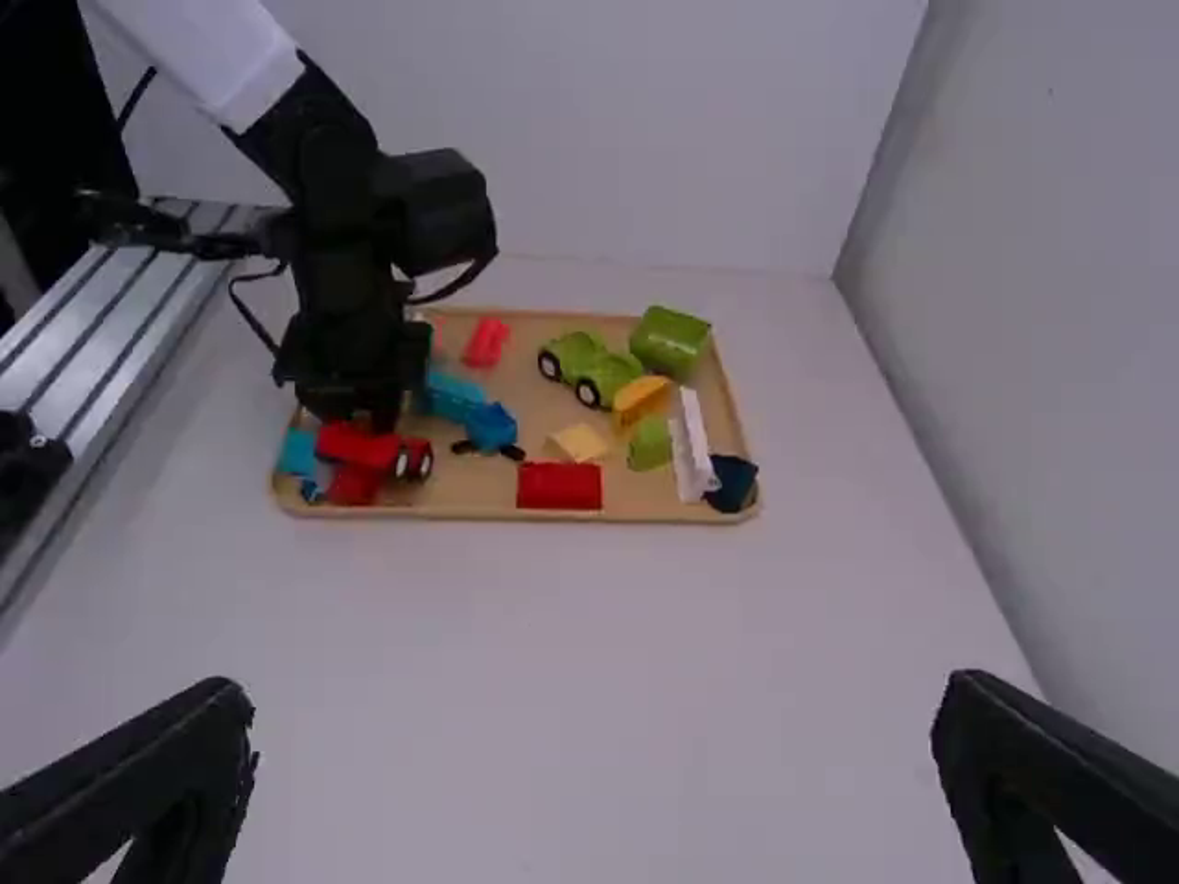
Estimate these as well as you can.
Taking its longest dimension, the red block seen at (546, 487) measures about 6.3 centimeters.
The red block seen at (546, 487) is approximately 3.6 centimeters in width.
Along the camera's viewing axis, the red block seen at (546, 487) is 54.6 centimeters out.
